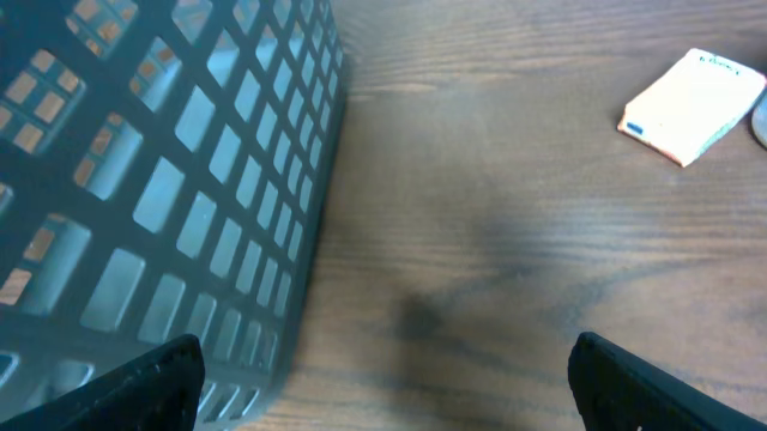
Question: Give the along-axis distance from the fingertip plane to the basket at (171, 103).
Answer: 2.7 in

Question: Is the arm lined up on the basket, give or take 2 in? (yes/no)
Answer: no

